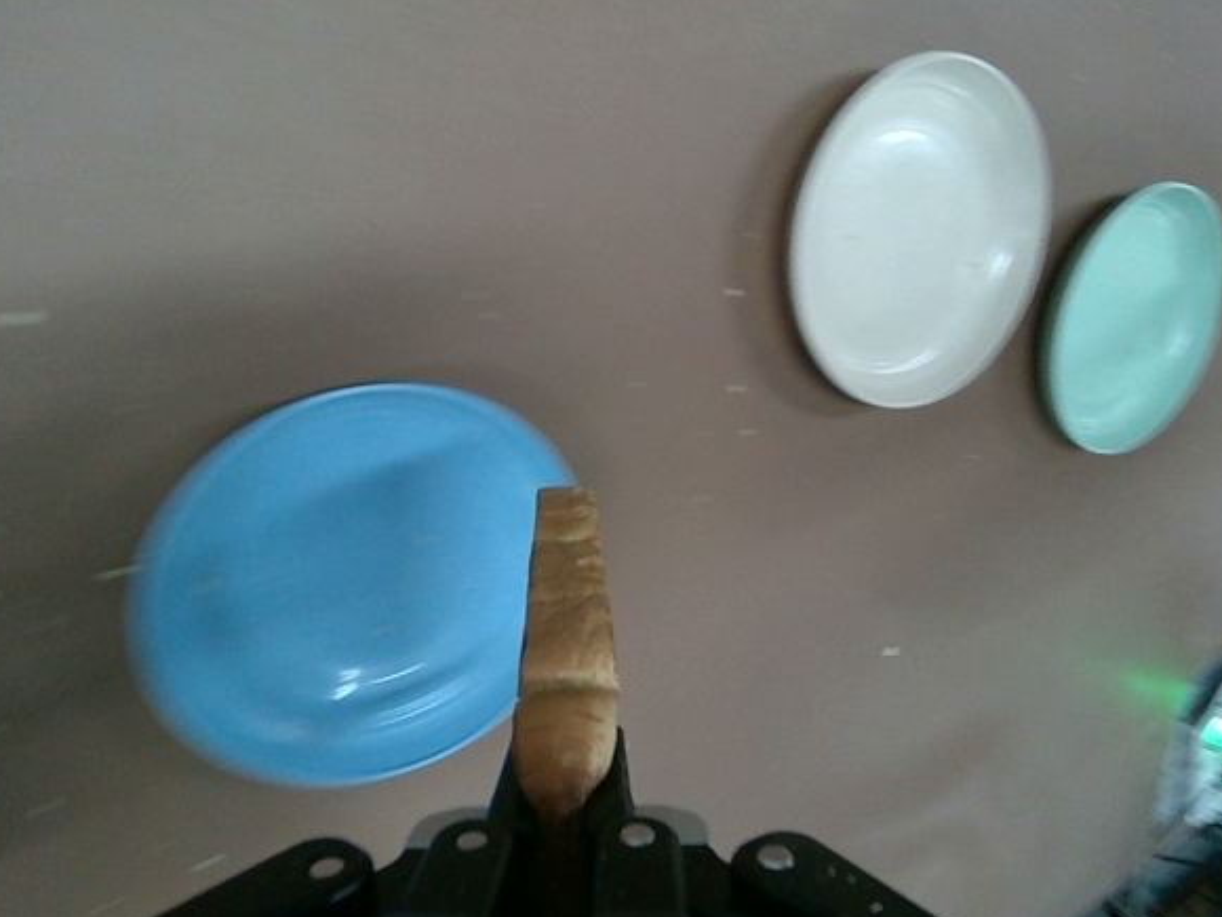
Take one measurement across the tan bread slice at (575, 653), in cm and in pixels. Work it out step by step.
Physical span ~ 1.6 cm
Edges: (525, 649), (613, 657)
Apparent span = sqrt((613 - 525)**2 + (657 - 649)**2) = 88 px
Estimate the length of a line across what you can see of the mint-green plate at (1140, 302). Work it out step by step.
Physical span ~ 19.9 cm
Edges: (1089, 450), (1183, 184)
Apparent span = sqrt((1183 - 1089)**2 + (450 - 184)**2) = 282 px
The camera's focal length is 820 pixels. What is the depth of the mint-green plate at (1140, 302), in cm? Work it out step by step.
Distance from the camera = focal length * physical span / apparent span = 820 * 19.9 / 282 = 57.9 cm
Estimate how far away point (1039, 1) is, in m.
0.485
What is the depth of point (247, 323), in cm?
33.5
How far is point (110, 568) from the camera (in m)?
0.337
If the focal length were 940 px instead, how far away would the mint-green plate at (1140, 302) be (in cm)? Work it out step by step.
Distance from the camera = focal length * physical span / apparent span = 940 * 19.9 / 282 = 66.3 cm
